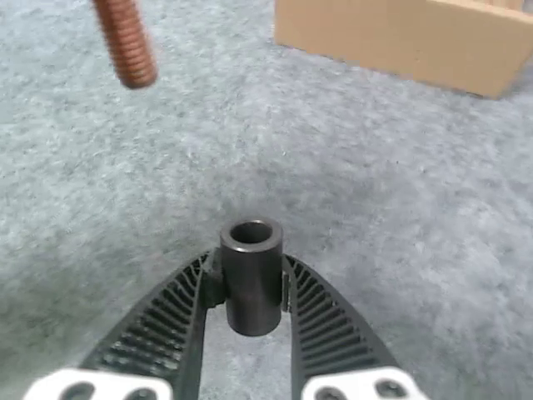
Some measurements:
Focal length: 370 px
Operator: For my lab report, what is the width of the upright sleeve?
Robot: ~2.6 centimetres
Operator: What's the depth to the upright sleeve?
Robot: ~12.1 centimetres
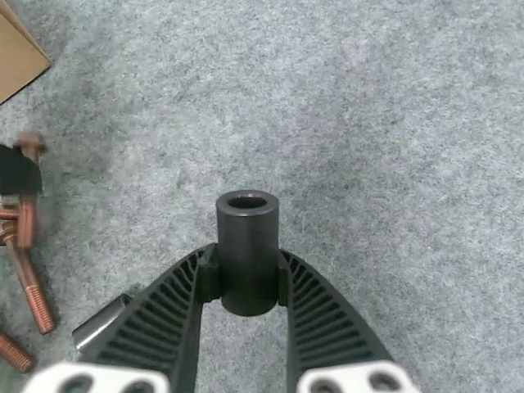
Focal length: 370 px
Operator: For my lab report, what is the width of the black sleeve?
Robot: ~1.9 centimetres
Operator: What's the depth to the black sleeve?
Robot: ~11.0 centimetres
